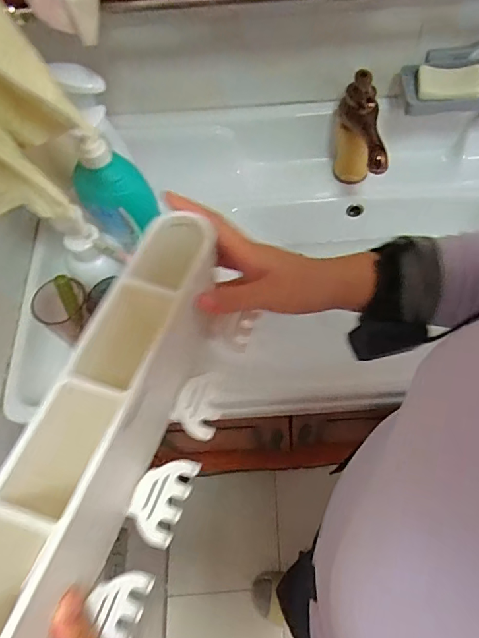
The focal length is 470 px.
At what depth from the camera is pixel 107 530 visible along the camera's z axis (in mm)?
366

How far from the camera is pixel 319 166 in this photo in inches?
32.14

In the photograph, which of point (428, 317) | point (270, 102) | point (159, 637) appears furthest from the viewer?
point (159, 637)

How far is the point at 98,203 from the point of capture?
0.629 meters

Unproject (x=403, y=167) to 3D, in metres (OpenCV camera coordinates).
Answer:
(0.282, -0.259, 0.769)

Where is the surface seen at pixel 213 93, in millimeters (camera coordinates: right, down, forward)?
(-38, -366, 768)

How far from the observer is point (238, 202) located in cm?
82.2

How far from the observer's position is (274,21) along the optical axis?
629 millimetres

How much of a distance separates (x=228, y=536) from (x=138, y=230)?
965mm

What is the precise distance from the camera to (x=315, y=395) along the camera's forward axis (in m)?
0.608

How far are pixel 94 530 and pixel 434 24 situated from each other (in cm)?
73.4

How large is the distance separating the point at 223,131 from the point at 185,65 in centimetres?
11.1

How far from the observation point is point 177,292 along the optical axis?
347 mm

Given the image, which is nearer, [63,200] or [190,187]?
[63,200]

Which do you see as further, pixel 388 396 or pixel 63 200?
pixel 388 396

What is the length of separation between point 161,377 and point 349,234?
0.564 meters

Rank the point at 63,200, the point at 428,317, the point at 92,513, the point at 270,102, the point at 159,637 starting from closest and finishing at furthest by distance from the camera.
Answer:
the point at 92,513 < the point at 428,317 < the point at 63,200 < the point at 270,102 < the point at 159,637

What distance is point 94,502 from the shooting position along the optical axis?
14.34 inches

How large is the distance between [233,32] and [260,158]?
0.664 ft

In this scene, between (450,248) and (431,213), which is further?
(431,213)

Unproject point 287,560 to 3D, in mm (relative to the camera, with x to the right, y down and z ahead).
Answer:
(137, 662, 1271)

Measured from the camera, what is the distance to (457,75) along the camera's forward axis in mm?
637

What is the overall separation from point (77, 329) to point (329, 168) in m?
0.496
